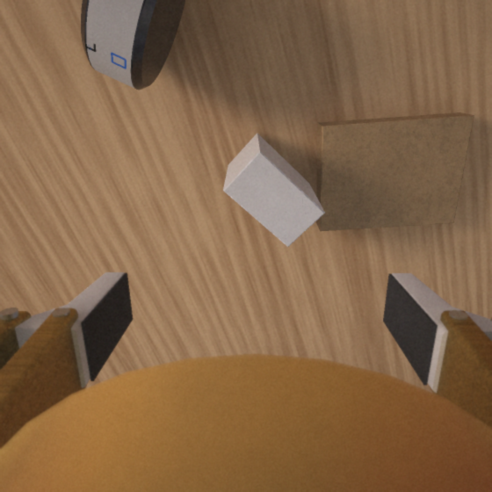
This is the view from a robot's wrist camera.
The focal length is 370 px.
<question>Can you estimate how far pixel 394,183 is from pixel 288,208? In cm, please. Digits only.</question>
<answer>10.3</answer>
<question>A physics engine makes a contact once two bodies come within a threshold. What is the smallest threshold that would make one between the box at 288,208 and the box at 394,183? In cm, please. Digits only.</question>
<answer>0.6</answer>
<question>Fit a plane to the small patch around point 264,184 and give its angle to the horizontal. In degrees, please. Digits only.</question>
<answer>0</answer>
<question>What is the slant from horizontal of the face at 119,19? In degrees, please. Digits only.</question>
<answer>11</answer>
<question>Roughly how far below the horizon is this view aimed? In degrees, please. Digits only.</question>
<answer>64</answer>
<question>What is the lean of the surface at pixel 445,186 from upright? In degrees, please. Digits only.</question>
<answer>90</answer>
